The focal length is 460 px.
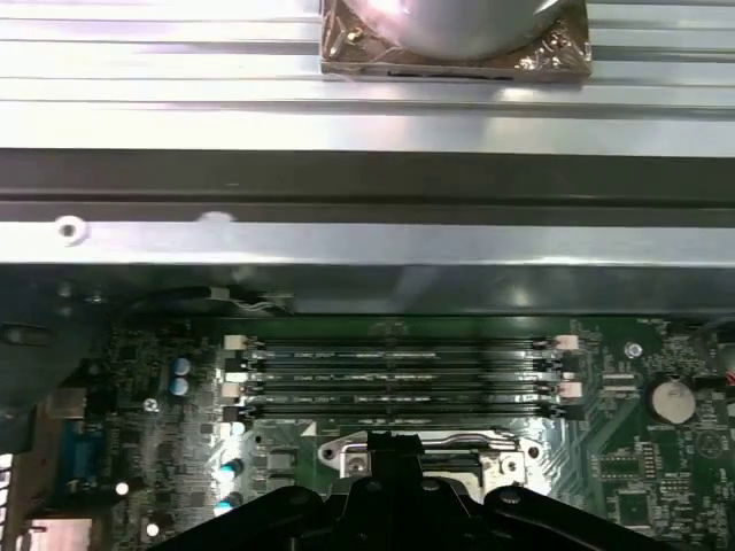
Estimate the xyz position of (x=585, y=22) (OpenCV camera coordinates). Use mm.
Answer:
(129, -153, 266)

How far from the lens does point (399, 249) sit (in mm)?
73

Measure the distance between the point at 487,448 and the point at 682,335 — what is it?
0.376 ft

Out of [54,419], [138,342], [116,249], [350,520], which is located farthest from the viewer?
[138,342]

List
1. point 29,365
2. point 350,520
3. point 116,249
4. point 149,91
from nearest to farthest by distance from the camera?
point 116,249, point 350,520, point 29,365, point 149,91

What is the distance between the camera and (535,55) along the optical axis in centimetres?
26.2

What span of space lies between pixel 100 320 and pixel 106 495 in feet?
0.27

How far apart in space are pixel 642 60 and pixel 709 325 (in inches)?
6.44

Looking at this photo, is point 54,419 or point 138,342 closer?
point 54,419

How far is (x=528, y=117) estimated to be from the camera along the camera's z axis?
0.26 metres

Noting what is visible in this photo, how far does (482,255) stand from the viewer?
0.07m

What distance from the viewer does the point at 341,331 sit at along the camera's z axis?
22.0cm

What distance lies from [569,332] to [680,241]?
16.0cm

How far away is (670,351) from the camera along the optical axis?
222 millimetres

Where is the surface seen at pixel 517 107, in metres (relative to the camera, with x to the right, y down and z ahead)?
(0.088, -0.102, 0.265)

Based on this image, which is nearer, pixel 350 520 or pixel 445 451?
pixel 350 520

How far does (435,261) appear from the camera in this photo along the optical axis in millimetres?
73

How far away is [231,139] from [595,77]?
0.713 ft

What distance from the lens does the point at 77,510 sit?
18.5 cm

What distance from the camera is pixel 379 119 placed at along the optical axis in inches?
10.22

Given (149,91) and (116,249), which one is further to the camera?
(149,91)

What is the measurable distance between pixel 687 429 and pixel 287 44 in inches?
11.68

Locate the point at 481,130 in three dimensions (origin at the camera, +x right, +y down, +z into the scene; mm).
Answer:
(66, -87, 261)
